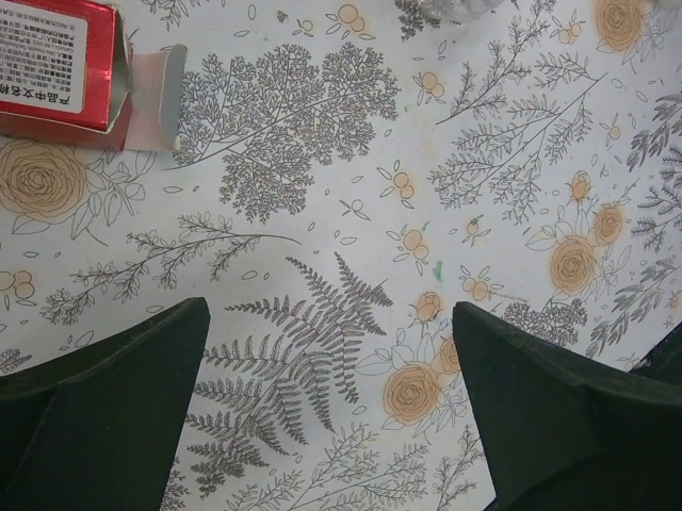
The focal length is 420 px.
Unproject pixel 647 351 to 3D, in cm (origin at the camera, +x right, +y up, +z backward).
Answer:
(24.9, -7.3, -32.6)

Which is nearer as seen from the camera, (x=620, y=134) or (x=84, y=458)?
(x=84, y=458)

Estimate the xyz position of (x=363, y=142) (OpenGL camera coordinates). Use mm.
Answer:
(18, 67, -239)

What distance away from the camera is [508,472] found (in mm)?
104

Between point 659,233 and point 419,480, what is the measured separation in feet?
0.842

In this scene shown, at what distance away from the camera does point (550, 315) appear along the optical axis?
293mm

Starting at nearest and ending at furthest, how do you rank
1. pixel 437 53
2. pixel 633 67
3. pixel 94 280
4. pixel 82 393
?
pixel 82 393
pixel 94 280
pixel 437 53
pixel 633 67

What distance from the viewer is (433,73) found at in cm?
24.6

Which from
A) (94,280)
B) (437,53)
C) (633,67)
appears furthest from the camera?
(633,67)

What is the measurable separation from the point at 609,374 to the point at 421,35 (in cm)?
22.2

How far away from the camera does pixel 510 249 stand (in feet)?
0.907

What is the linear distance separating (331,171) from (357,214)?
0.028 metres

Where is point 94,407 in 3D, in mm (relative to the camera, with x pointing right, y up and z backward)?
(-46, -29, -80)

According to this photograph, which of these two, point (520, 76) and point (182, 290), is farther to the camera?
point (520, 76)

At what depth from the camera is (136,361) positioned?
0.096 m

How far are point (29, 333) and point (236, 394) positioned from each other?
10.7 cm

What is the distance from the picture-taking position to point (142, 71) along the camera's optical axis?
197 mm

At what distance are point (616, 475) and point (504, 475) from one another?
45 mm

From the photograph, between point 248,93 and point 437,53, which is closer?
point 248,93

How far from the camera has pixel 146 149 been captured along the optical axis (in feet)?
0.645

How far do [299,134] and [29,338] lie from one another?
0.170 metres

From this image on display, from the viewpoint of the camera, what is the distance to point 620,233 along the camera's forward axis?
11.94 inches

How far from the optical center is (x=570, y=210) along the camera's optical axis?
28.7cm
